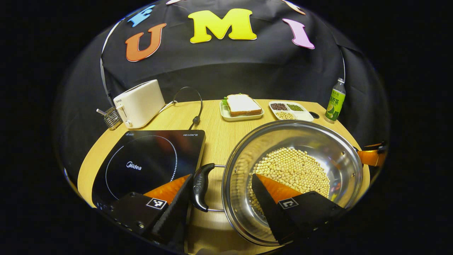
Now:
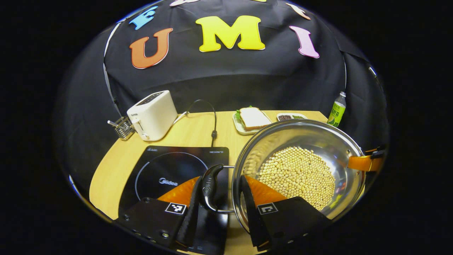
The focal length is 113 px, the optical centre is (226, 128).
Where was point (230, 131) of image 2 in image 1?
[215, 117]
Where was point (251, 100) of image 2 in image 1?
[242, 89]
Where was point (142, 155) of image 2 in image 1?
[120, 140]
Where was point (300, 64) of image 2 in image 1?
[295, 54]
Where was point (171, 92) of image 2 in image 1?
[159, 81]
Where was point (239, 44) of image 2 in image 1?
[230, 35]
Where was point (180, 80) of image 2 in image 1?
[171, 70]
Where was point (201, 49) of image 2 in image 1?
[192, 40]
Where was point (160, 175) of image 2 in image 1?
[130, 158]
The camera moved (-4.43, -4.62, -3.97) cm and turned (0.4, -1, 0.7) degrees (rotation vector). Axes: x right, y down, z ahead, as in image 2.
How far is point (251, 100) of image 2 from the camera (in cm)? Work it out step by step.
Match in image 1: (242, 89)
Lens distortion: too large to triangulate
Estimated depth ~ 57.5 cm
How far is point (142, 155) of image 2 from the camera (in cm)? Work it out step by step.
Match in image 1: (120, 140)
Lens distortion: too large to triangulate
Estimated depth ~ 25.5 cm
